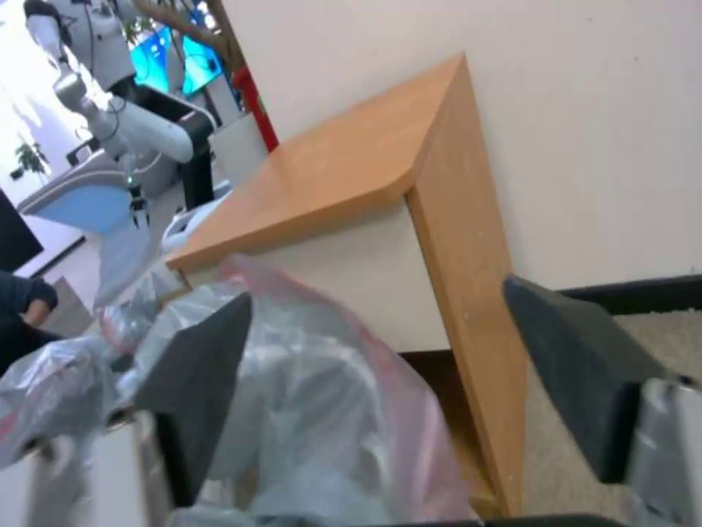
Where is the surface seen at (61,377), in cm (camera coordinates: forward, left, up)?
(68.7, 57.5, -16.5)

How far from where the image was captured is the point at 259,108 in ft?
3.09

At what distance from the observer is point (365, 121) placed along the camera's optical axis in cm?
53.9

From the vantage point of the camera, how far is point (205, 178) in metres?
1.94

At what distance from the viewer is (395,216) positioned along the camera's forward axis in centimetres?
33.9

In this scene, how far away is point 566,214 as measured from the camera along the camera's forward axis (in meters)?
0.63

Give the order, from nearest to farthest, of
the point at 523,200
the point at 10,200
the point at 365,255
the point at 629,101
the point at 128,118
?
the point at 365,255 < the point at 629,101 < the point at 523,200 < the point at 128,118 < the point at 10,200

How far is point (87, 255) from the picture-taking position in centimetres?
458.0

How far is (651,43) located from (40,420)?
3.585ft

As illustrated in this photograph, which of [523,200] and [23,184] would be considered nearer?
[523,200]

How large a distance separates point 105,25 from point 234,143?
982mm

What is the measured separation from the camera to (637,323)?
0.65m

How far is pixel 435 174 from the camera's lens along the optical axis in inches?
14.42

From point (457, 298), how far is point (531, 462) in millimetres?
334

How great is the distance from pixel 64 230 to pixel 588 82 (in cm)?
590.4

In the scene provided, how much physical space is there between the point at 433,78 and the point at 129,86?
169.7 cm

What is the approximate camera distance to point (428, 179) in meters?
0.35

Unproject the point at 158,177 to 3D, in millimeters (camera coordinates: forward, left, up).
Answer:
(4214, 2341, 781)

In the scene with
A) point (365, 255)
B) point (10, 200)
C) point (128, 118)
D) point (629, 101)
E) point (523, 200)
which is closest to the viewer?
point (365, 255)

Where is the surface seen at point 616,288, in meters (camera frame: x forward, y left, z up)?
(0.658, -0.486, -0.032)

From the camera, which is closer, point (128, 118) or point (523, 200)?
point (523, 200)

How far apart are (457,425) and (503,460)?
0.11m

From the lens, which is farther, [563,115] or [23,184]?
[23,184]
